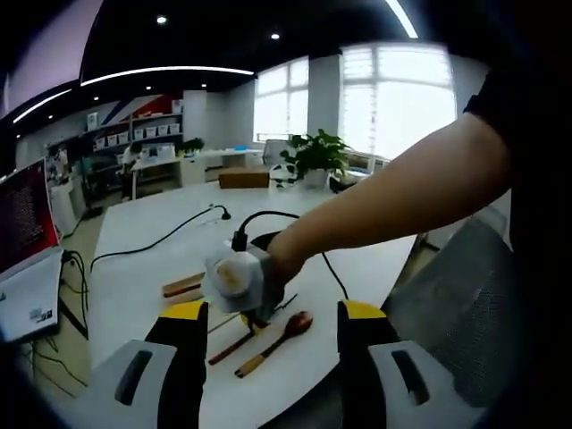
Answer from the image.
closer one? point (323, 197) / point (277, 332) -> Point (277, 332).
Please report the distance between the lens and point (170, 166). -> 14 ft.
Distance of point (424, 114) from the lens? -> 5 ft.
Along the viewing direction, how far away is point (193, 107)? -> 14 ft.
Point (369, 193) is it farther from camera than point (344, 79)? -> Nope.
